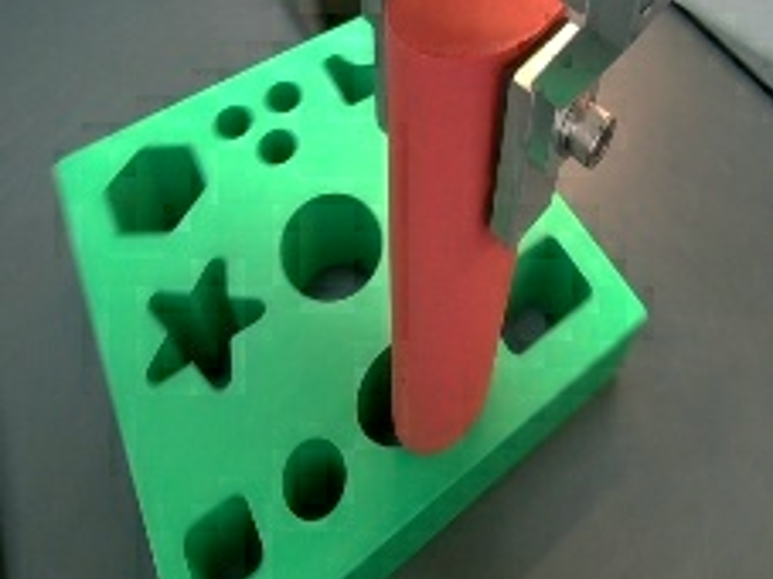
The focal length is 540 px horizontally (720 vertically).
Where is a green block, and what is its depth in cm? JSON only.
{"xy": [233, 243], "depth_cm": 27.4}
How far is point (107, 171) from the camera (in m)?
0.294
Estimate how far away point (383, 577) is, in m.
0.243
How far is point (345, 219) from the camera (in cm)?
30.4
